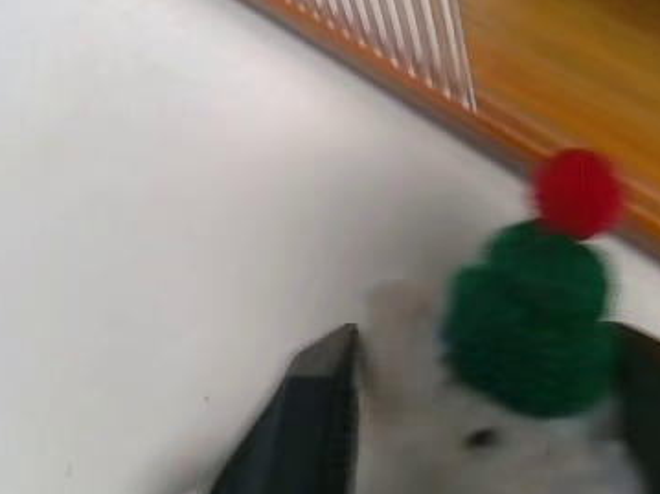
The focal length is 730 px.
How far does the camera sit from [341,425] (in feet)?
0.27

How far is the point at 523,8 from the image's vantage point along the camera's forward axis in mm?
220

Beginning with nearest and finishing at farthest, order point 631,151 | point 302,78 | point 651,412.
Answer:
point 651,412 < point 631,151 < point 302,78

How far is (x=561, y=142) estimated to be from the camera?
0.19 meters

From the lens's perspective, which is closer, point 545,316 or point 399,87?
point 545,316

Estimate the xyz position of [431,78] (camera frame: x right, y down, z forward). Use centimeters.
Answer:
(2.7, -4.5, 19.4)

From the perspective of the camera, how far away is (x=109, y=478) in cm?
18.7

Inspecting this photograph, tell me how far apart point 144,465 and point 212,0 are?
0.555 ft

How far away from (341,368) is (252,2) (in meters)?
0.21

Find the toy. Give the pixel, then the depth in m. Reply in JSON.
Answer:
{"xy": [491, 421], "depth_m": 0.098}

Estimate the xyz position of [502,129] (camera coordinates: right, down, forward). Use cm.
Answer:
(4.6, -3.1, 19.1)

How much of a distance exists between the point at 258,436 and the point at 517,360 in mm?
34

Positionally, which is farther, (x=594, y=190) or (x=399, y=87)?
(x=399, y=87)

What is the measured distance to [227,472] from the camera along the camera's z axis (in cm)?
7.8

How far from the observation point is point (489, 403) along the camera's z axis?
9.7cm

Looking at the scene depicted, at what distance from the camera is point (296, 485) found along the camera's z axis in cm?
7.3

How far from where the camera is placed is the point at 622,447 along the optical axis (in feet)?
0.29
